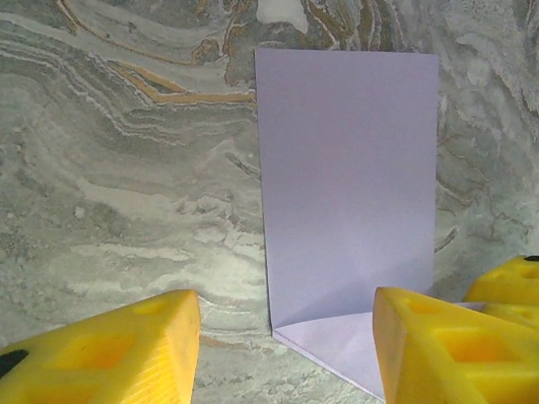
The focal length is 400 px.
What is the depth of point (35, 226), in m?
0.096
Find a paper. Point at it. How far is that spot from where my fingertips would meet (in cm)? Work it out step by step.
Where the fingertips would meet: at (284, 310), depth ~ 9.3 cm
Paper: at (347, 119), depth ~ 15.7 cm
Forward = object depth - fingertip depth = 15.7 - 9.3 = 6.4 cm
Right of the fingertips ~ 2.6 cm
Down from the fingertips ~ -5.1 cm
Straight-line distance = sqrt(forward**2 + right**2 + down**2) = sqrt(6.4**2 + 2.6**2 + (-5.1)**2) = 8.6 cm
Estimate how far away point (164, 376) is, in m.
0.070
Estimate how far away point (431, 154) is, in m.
0.194
